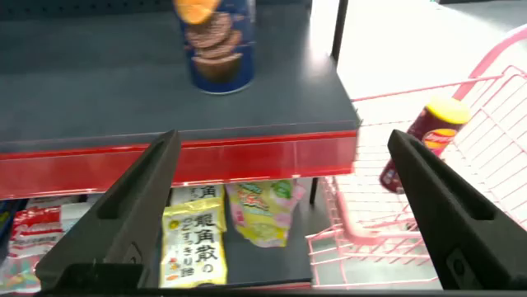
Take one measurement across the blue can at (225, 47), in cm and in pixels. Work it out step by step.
Actual span ~ 5.6 cm
Opposite edges: (184, 47), (253, 47)
Span in pixels = 253 - 184 = 69 px
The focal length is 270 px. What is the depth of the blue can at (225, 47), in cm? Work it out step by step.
Distance from the camera = focal length * actual span / span in pixels = 270 * 5.6 / 69 = 21.9 cm
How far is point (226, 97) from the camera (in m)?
0.241
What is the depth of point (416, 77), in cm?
177.7
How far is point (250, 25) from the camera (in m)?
0.219
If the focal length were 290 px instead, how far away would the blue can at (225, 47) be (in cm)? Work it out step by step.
Distance from the camera = focal length * actual span / span in pixels = 290 * 5.6 / 69 = 23.5 cm
